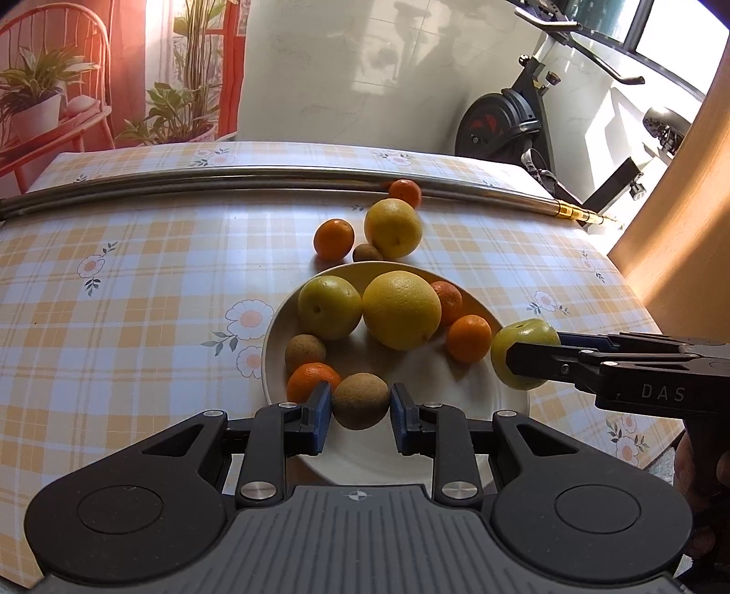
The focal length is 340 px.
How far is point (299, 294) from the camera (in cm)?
24.6
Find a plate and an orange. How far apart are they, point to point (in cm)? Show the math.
Plate: at (366, 456), depth ≈ 20.5 cm
Orange: at (470, 335), depth ≈ 25.1 cm
Difference across the image ≈ 10.9 cm
Depth difference = 25.1 − 20.5 = 4.6 cm
Straight-line distance = √(difference across the image² + depth difference²) = √(10.9² + 4.6²) = 11.8 cm
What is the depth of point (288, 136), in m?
1.35
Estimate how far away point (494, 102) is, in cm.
112.4
